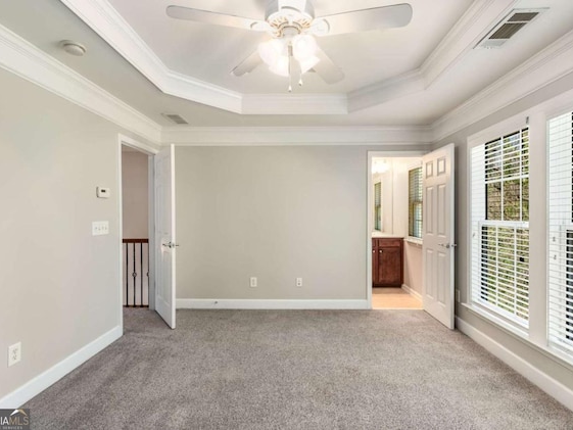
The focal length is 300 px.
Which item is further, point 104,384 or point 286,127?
point 286,127

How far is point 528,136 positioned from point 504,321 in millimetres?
1620

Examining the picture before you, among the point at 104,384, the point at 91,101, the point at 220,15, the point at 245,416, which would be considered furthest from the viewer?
the point at 91,101

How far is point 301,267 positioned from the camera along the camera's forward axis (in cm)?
420

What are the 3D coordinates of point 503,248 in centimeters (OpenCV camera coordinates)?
(202, 31, 277)

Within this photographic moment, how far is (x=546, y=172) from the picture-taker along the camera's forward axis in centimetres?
219

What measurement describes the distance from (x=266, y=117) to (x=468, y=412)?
338 cm

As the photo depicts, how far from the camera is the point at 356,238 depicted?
13.7ft

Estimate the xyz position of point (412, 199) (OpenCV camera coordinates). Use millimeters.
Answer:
(2162, -263, 5136)

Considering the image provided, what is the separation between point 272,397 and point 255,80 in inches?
111

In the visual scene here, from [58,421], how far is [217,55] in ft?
9.46

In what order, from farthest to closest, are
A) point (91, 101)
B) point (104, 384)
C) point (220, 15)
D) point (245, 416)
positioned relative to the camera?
point (91, 101) > point (104, 384) > point (245, 416) > point (220, 15)

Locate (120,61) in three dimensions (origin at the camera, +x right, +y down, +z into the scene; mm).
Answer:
(-1278, -1178, 2348)

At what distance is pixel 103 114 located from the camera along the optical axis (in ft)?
9.80

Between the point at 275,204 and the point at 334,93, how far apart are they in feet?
5.36

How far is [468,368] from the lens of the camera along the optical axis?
8.34ft

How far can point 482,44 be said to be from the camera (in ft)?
6.68

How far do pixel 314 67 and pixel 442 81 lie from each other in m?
1.31

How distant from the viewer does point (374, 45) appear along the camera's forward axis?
2.41 metres

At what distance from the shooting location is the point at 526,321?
8.14 ft

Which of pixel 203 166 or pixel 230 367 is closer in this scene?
pixel 230 367

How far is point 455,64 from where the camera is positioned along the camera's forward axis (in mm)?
2322
